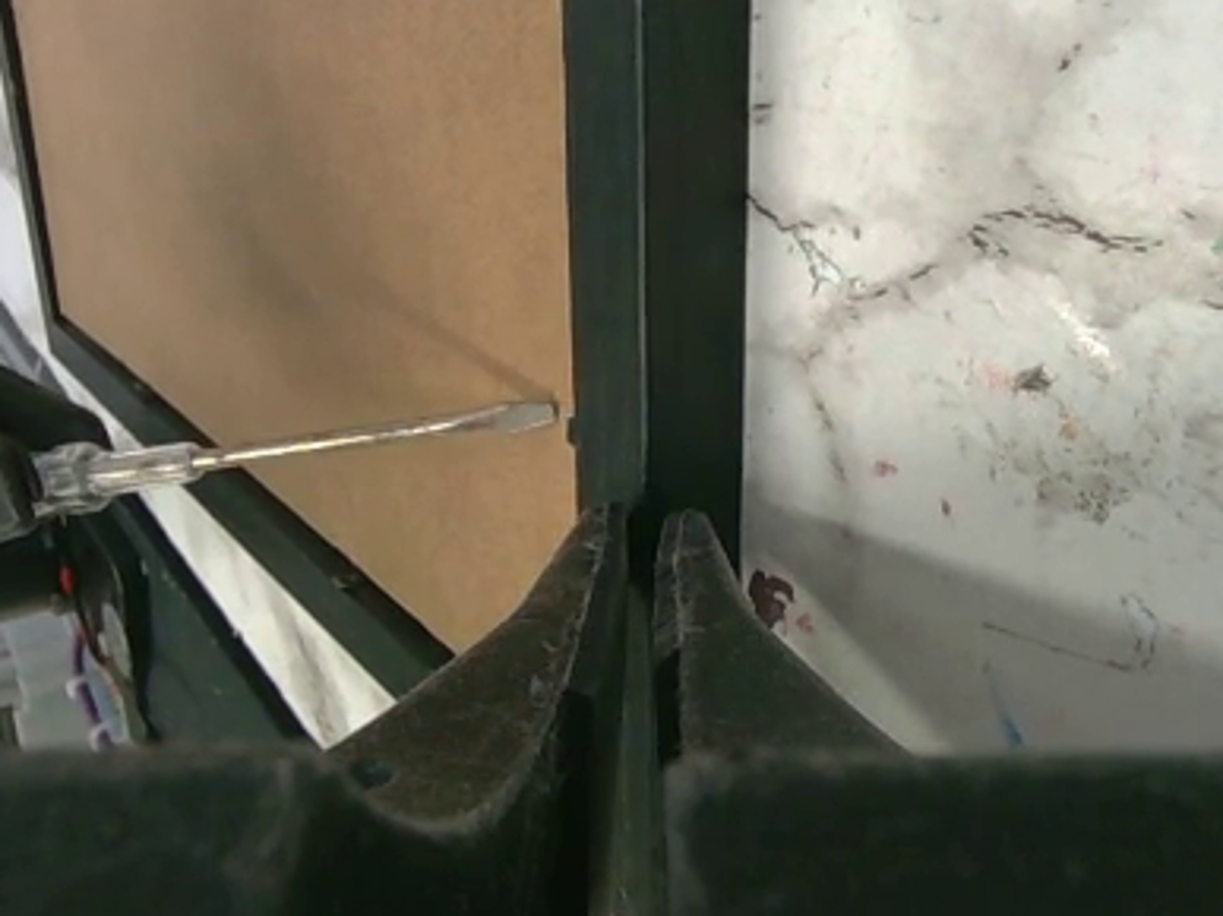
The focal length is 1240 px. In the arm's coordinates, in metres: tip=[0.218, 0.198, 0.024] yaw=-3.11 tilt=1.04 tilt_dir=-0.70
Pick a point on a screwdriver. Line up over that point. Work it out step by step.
Screwdriver: pixel (83, 475)
Going straight down, the gripper lands at: (738, 511)
Error right in the image ≈ -0.073 m
Error up in the image ≈ 0.000 m
Image right, in the arm's axes = (cos(yaw), sin(yaw)) = (cos(-3.11), sin(-3.11)) = (-1.000, -0.032)
Image up, in the arm's axes = (-sin(yaw), cos(yaw)) = (0.032, -1.000)
Move = error right * image right + error up * image up = -0.073 * (-1.000, -0.032) + 0.000 * (0.032, -1.000) = (0.073, 0.002) m
New position = tip + move = (0.218, 0.198) + (0.073, 0.002) = (0.291, 0.200) m
Distance to move = sqrt(0.073^2 + 0.002^2) = 0.073 m
Lined up before moving (within 0.02 m)? 0.073 >= 0.02, so no
